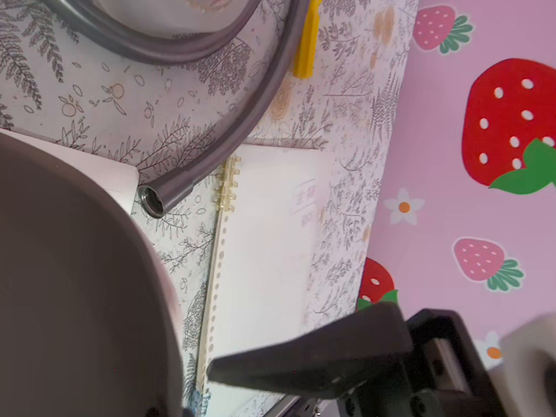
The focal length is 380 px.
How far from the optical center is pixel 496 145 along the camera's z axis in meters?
0.68

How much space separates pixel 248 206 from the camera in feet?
1.11

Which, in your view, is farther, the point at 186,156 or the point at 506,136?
the point at 506,136

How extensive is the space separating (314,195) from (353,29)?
183mm

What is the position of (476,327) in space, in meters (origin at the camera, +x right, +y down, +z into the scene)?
(0.301, 0.179, 0.714)

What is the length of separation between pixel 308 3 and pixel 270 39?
45mm

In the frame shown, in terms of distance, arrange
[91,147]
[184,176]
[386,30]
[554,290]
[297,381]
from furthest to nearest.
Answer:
[554,290]
[386,30]
[184,176]
[91,147]
[297,381]

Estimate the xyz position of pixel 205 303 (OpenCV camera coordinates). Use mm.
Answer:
(-66, 79, 328)

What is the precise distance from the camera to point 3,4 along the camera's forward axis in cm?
14.1

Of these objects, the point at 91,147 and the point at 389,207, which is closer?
the point at 91,147

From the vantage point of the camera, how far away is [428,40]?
0.70 metres

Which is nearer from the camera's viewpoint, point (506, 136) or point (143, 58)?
point (143, 58)

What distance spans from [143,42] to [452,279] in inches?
26.00

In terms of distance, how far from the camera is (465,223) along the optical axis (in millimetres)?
706

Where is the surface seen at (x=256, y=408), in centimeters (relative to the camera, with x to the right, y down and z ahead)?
(-3.1, 22.5, 46.3)

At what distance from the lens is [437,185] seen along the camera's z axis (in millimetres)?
718

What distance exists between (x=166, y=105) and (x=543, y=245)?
623 mm

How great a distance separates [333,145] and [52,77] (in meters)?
0.37

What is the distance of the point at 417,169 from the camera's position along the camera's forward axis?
2.391ft

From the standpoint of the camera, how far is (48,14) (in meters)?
0.16

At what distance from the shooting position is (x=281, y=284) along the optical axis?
1.408 ft

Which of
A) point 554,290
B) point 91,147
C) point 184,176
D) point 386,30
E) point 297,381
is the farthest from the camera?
point 554,290

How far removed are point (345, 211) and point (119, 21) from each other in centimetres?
43.5
